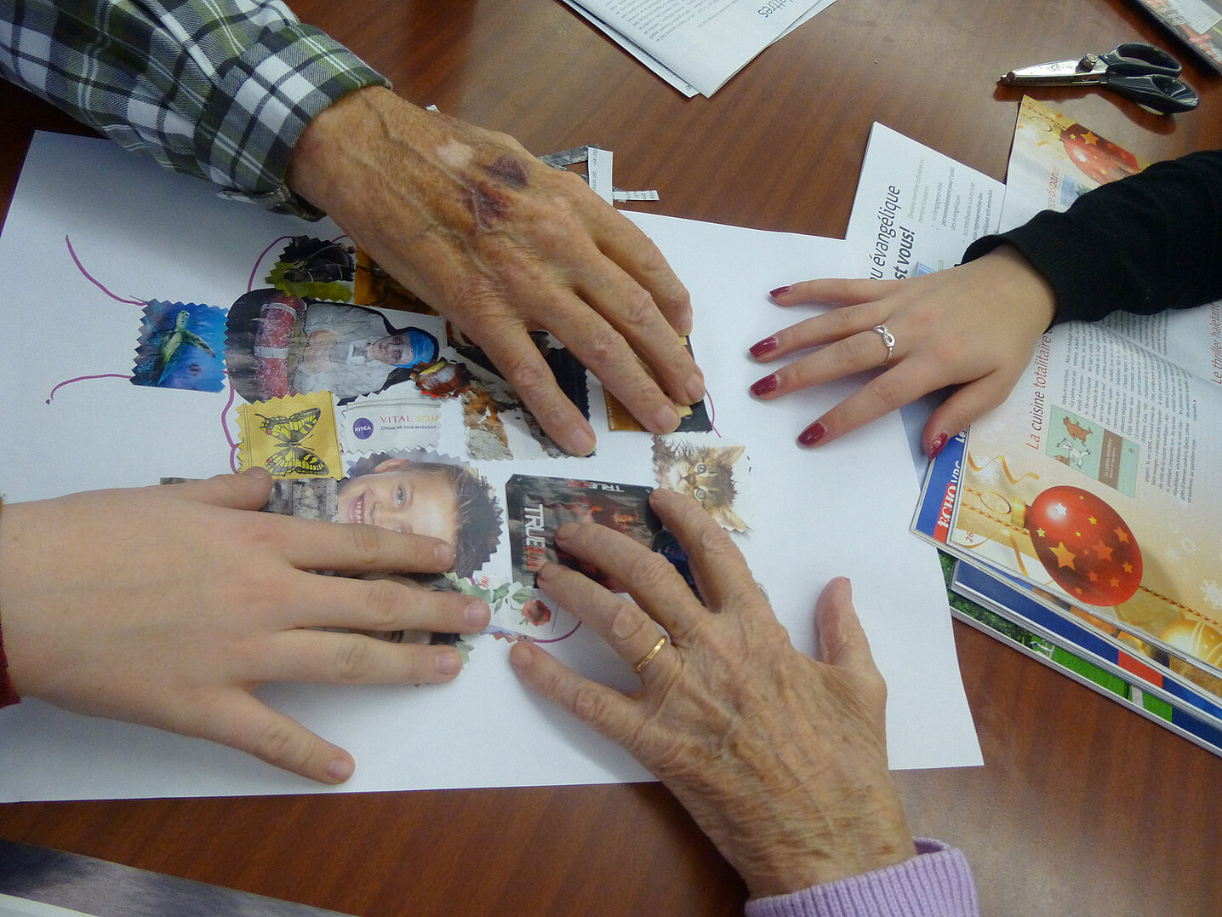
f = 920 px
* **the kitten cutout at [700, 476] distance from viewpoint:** 0.396m
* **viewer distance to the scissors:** 0.631m
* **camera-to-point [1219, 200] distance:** 0.523m
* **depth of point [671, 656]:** 0.337m
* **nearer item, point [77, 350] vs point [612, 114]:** point [77, 350]
